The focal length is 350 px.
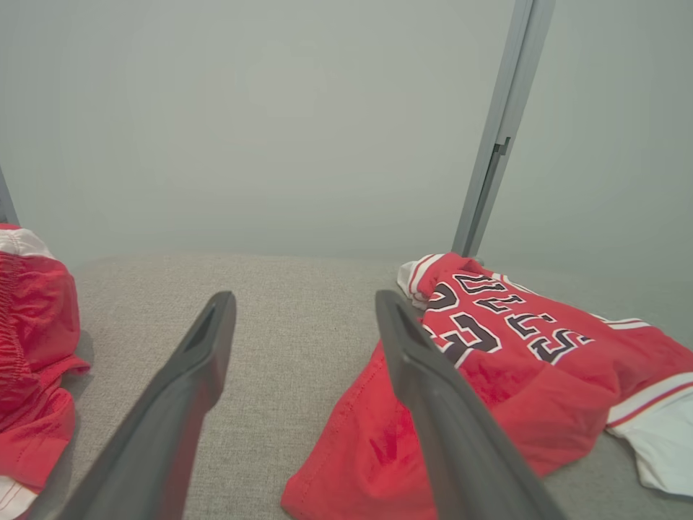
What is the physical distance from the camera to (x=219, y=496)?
0.194m

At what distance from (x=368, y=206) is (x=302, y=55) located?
309 mm

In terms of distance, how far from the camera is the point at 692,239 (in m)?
0.862

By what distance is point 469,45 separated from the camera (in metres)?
0.652

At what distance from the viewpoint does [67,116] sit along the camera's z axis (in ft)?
2.087

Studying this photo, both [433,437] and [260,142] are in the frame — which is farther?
[260,142]

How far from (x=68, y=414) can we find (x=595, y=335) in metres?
0.397

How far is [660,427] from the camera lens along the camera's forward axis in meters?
0.266

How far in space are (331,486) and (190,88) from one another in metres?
0.694

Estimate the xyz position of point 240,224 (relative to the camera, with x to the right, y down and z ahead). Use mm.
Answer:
(-234, -78, 765)

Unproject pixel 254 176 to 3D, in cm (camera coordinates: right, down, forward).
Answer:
(-18.9, -17.1, 72.2)

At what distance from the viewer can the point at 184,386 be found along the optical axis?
6.9cm

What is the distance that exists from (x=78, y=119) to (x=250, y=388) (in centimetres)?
69.0

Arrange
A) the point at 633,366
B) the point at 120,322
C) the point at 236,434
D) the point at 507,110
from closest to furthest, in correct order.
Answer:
the point at 236,434 < the point at 633,366 < the point at 120,322 < the point at 507,110

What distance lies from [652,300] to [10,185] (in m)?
1.141

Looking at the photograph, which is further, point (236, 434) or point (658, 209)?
point (658, 209)

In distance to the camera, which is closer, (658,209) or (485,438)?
(485,438)

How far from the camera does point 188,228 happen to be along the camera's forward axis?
0.760 meters

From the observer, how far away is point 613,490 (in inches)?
8.87

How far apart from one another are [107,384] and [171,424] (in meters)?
0.255

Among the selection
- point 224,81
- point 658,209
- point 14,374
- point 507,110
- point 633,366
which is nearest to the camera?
point 14,374

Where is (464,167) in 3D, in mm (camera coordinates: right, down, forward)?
(237, -187, 751)

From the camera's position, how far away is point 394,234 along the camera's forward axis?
0.806m
